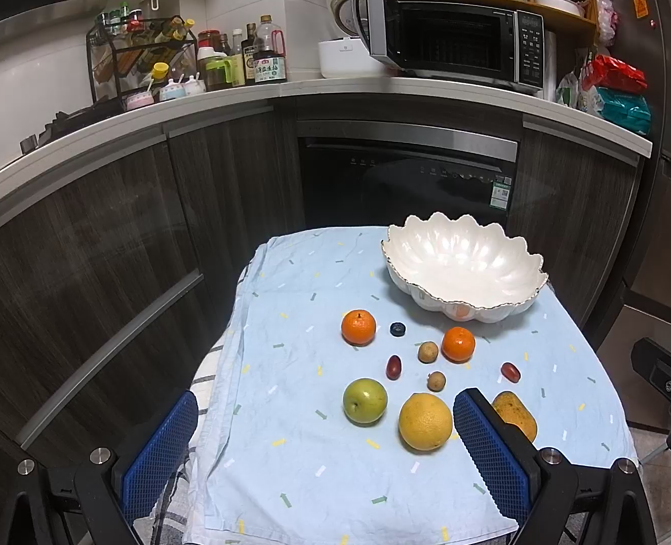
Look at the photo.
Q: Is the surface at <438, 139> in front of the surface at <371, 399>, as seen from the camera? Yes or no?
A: no
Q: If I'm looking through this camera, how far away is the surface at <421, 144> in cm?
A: 69.5 centimeters
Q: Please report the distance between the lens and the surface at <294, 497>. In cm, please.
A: 23.7 centimeters
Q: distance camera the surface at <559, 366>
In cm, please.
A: 34.4 centimeters
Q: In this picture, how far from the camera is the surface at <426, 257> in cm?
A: 56.5 centimeters
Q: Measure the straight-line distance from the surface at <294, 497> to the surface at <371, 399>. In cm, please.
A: 12.6 centimeters
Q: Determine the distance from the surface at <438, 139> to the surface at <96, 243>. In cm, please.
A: 74.6 centimeters
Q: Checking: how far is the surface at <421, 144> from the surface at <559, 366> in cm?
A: 57.2 centimeters
